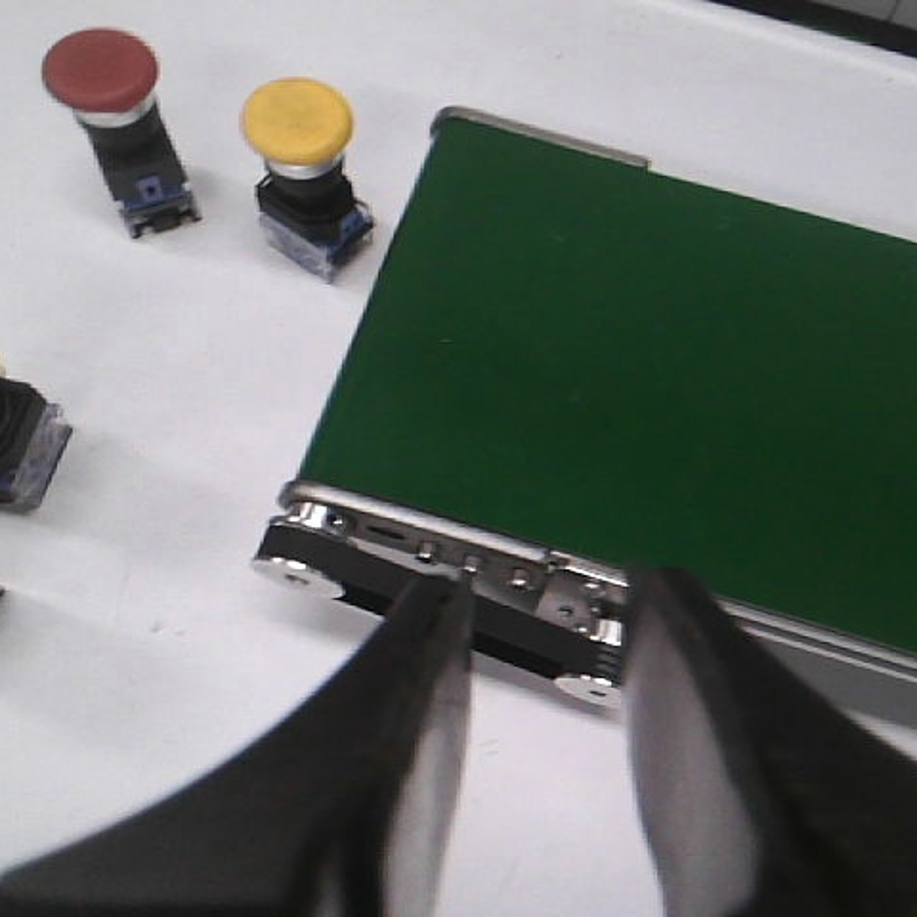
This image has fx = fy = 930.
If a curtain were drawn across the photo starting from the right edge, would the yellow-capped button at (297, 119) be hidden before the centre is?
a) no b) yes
a)
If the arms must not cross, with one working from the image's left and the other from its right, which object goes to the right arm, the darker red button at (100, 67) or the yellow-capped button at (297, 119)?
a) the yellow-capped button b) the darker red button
a)
